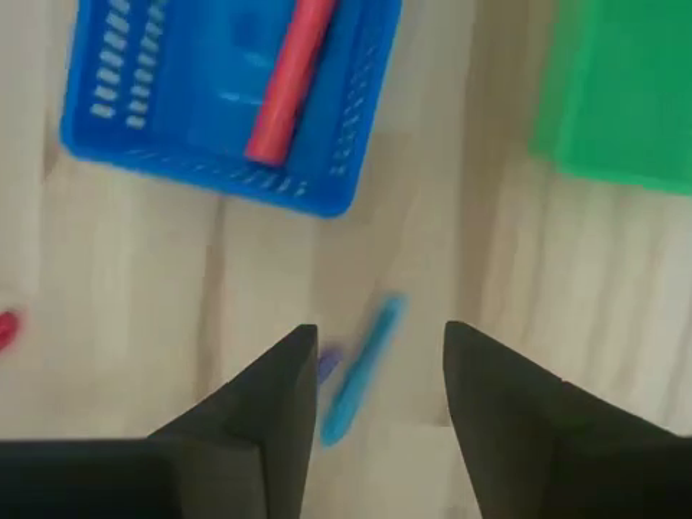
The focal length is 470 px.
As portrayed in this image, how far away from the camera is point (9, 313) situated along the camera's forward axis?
24.0 cm

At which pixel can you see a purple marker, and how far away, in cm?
(330, 359), 25.1 cm

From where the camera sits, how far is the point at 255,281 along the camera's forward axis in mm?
244

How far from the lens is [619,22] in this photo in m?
0.234

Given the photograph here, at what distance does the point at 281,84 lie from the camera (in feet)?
0.705

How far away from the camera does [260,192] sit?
0.181m

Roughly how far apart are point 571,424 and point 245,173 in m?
0.173

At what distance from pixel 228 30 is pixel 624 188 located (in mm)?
217

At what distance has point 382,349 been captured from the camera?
25.1cm

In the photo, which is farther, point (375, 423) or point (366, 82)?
point (375, 423)

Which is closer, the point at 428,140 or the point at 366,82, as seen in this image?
the point at 366,82

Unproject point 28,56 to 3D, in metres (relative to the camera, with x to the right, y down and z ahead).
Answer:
(-0.155, -0.099, 0.224)

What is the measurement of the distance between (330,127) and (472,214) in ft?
0.282

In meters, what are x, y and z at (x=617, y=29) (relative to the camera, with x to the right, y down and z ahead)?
(0.136, -0.115, 0.234)

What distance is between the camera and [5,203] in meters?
0.233

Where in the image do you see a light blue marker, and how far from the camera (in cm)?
(362, 366), 24.9 cm

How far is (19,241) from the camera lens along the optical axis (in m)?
0.236

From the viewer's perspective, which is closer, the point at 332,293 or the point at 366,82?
the point at 366,82

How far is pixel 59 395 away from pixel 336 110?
0.693 ft
